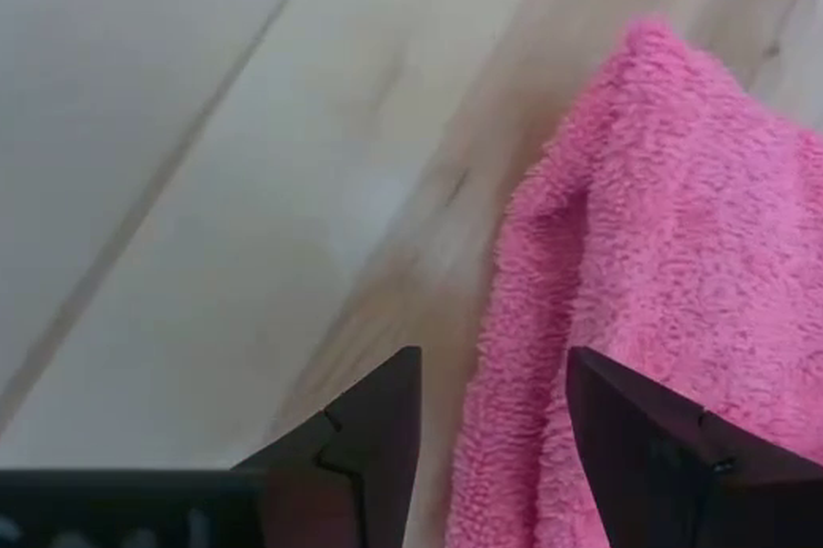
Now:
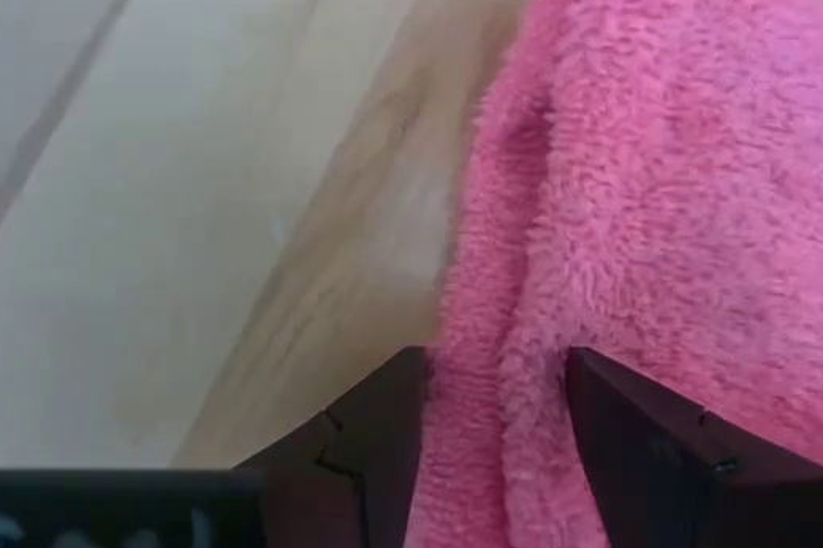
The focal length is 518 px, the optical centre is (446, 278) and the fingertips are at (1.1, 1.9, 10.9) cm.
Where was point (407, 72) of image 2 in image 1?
[456, 152]
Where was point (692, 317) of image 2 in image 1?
[676, 366]
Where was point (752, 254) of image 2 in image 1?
[725, 318]
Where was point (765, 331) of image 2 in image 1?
[728, 378]
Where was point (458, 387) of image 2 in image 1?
[495, 420]
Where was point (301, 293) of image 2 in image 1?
[358, 333]
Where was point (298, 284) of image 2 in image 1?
[357, 325]
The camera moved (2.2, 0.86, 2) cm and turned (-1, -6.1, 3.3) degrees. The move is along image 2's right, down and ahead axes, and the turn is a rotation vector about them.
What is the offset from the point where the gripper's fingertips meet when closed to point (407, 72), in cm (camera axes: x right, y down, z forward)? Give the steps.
Same point in image 1: (456, 152)
Lens distortion: small
With the camera's turn undone = (456, 152) rotated by (1, 6.1, -3.3) degrees = (504, 139)
Disparity in x = 504 − 407 = 97 px
Pixels from centre = 504 − 446 = 58 px
Depth = (focal length × move right − pixels from centre × move ahead) ÷ disparity = (518 × 2.2 − 58 × 2) ÷ 97 = (1139.6 − 116) ÷ 97 = 1023.6 ÷ 97 = 10.6 cm
Right of the camera = (x − centre x) × depth ÷ focal length = (407 − 446) × 10.6 ÷ 518 = -0.8 cm
Down from the camera = (y − centre y) × depth ÷ focal length = (72 − 278) × 10.6 ÷ 518 = -4.2 cm
From the fingertips = (right, down, depth) − fingertips = (-0.8, -4.2, 10.6) − (1.1, 1.9, 10.9) = (-1.9, -6.1, -0.3) cm
If I closed now, would that point be between the fingertips? no
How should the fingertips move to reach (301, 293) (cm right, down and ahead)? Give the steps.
Same point in image 1: (358, 333)
Lens distortion: small
With the camera's turn undone = (358, 333) rotated by (1, 6.1, -3.3) degrees = (417, 327)
Disparity in x = 417 − 301 = 116 px
Pixels from centre = 417 − 446 = -29 px
Depth = (focal length × move right − pixels from centre × move ahead) ÷ disparity = (518 × 2.2 − (-29) × 2) ÷ 116 = (1139.6 − (-58)) ÷ 116 = 1197.6 ÷ 116 = 10.3 cm
Right of the camera = (x − centre x) × depth ÷ focal length = (301 − 446) × 10.3 ÷ 518 = -2.9 cm
Down from the camera = (y − centre y) × depth ÷ focal length = (293 − 278) × 10.3 ÷ 518 = 0.3 cm
From the fingertips = (right, down, depth) − fingertips = (-2.9, 0.3, 10.3) − (1.1, 1.9, 10.9) = (-4.0, -1.6, -0.6) cm
If I closed now, would that point be between the fingertips? maybe
